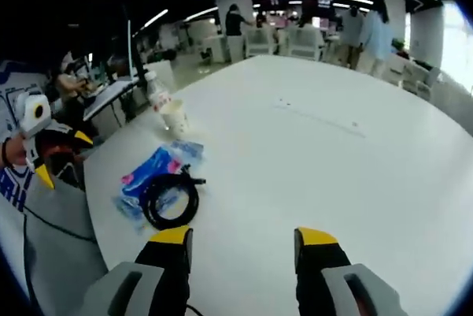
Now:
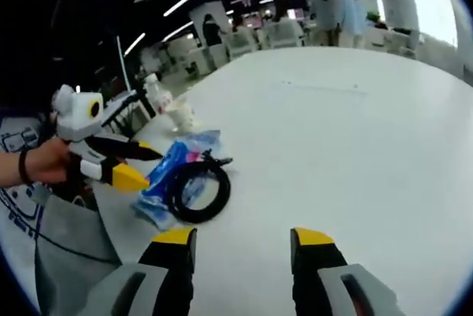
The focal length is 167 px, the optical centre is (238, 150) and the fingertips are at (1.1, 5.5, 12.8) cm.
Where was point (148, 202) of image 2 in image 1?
[127, 201]
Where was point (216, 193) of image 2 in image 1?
[185, 207]
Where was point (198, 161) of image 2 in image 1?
[176, 174]
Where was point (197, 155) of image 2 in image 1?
[178, 166]
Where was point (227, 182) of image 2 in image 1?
[196, 199]
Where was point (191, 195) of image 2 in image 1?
[164, 203]
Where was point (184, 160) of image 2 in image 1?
[166, 168]
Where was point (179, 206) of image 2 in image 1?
[152, 210]
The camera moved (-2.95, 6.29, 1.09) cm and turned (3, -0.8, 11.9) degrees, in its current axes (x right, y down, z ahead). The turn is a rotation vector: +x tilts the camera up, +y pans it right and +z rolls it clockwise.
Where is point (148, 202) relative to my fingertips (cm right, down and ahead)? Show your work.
Same point in image 1: (127, 201)
Lens distortion: too large to triangulate
Depth ≈ 23.6 cm
Right of the camera ≈ -14.8 cm
Down from the camera ≈ 8.5 cm
Offset = (right, down, depth) − fingertips = (-14.8, 8.5, 23.6) − (1.1, 5.5, 12.8) = (-15.9, 3.0, 10.8) cm
Between the fingers? no
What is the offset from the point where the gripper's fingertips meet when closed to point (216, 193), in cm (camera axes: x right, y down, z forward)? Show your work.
Same point in image 1: (185, 207)
Lens distortion: too large to triangulate
Depth ≈ 25.0 cm
Right of the camera ≈ -3.4 cm
Down from the camera ≈ 6.6 cm
Offset = (right, down, depth) − fingertips = (-3.4, 6.6, 25.0) − (1.1, 5.5, 12.8) = (-4.5, 1.1, 12.2) cm
Between the fingers? no
